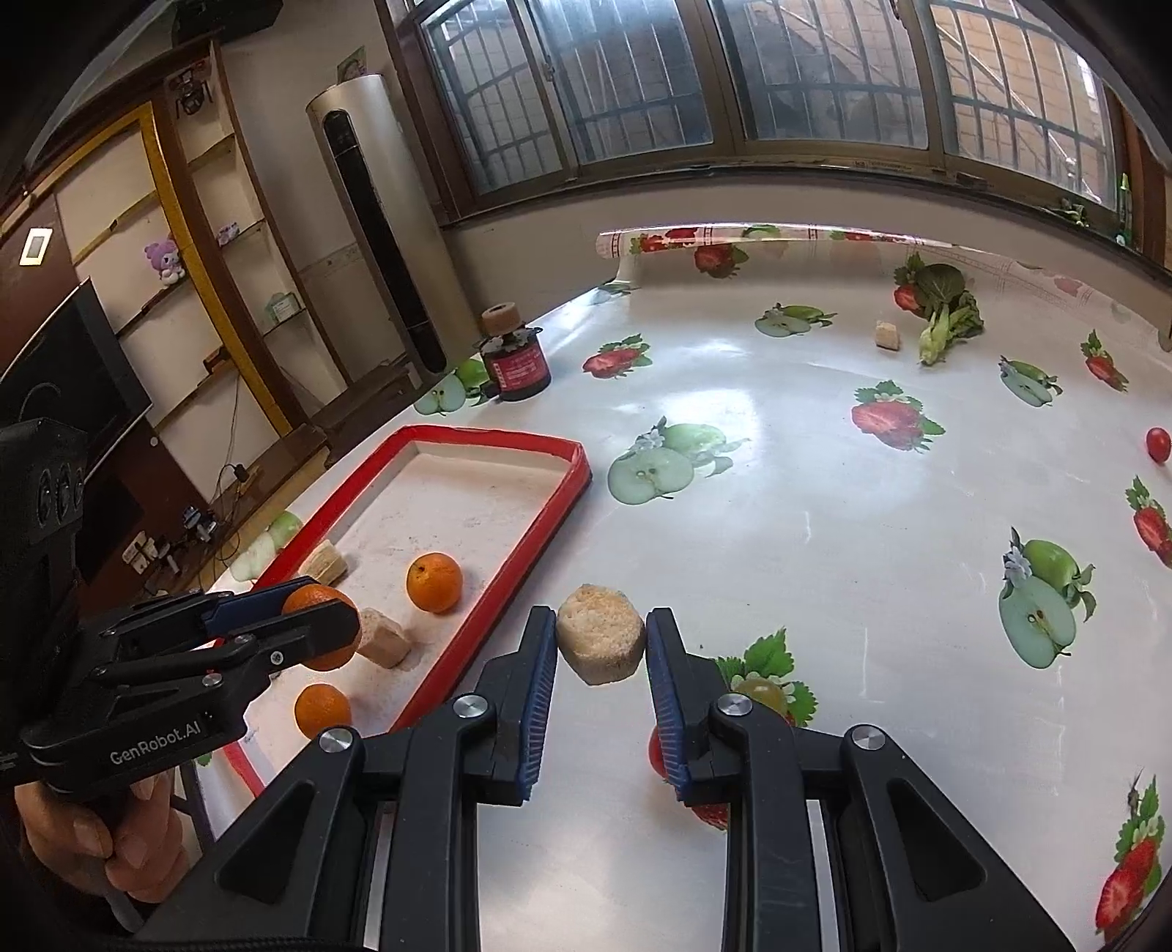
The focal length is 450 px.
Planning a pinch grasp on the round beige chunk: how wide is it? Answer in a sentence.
The breadth of the round beige chunk is about 24 mm.
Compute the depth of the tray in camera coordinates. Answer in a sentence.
The tray appears at a camera distance of 261 mm.
